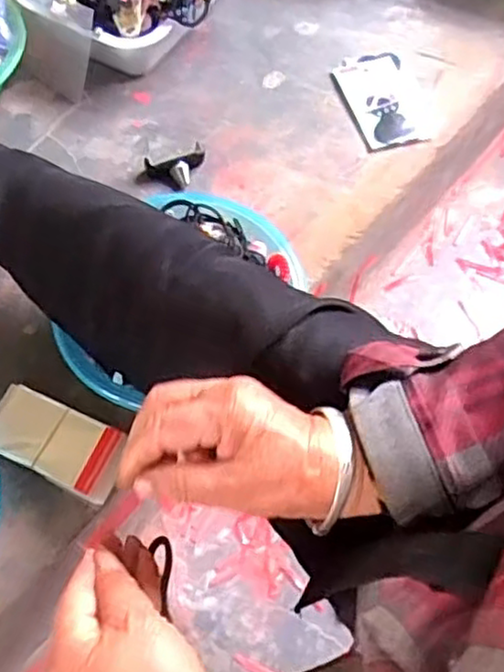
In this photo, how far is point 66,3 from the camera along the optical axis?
0.748 metres

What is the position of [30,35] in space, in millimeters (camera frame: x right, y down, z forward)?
(-270, -367, 804)

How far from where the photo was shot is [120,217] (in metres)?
0.535

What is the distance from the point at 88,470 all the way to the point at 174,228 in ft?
0.752

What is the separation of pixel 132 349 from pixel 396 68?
544mm

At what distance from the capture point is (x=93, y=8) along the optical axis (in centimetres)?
74.7

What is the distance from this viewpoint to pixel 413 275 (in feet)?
3.084

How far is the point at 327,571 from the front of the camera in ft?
1.321

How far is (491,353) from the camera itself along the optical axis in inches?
14.74

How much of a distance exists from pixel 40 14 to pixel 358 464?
69.7cm

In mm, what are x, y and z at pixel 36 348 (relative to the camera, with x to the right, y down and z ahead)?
(-214, 12, 668)

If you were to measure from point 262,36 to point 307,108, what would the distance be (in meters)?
0.146

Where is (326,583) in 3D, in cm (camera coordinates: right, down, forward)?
(4.0, 13.7, 40.0)

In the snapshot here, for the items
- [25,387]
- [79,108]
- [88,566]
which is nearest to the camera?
[88,566]

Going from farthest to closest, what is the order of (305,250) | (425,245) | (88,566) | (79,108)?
(425,245) → (79,108) → (305,250) → (88,566)

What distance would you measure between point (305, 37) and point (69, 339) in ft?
1.796

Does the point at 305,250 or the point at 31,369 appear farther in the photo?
the point at 305,250

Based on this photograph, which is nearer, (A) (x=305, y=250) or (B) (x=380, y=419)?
(B) (x=380, y=419)

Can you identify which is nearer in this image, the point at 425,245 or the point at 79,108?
the point at 79,108

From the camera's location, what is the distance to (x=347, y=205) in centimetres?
76.8

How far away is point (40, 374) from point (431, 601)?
476mm

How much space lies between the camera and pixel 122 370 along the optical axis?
551 mm

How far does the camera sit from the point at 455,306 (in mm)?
926
